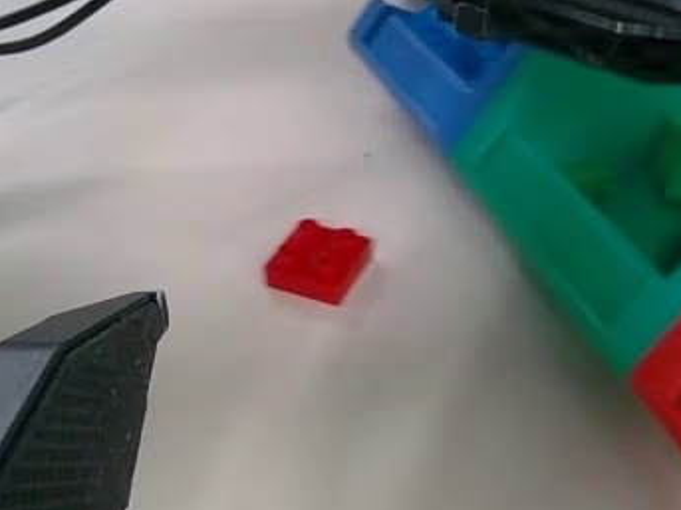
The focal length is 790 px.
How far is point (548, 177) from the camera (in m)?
0.27
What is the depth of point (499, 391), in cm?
25.8
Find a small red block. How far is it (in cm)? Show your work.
Position in the image: (322, 260)
Edges: (279, 248), (364, 275)
Size in the image = sqrt((364 - 279)**2 + (275 - 248)**2) = 89 px
Actual size ~ 3.4 cm
Depth = focal length * actual size / size in the image = 790 * 3.4 / 89 = 30.2 cm
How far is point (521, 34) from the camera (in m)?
0.22
